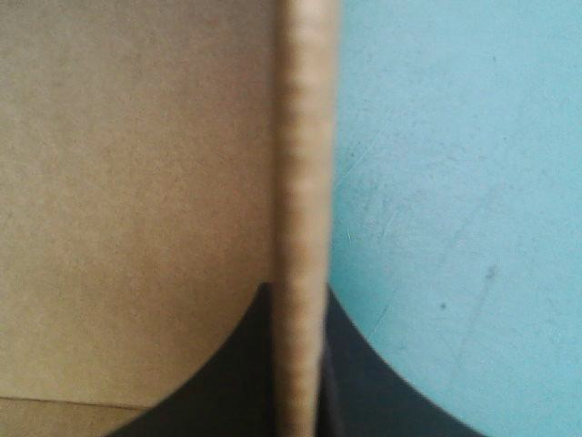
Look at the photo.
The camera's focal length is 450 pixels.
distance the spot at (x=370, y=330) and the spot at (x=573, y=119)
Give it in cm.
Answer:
~19.5 centimeters
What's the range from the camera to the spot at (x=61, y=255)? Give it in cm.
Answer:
~16.6 centimeters
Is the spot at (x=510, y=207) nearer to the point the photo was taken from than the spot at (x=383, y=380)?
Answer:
No
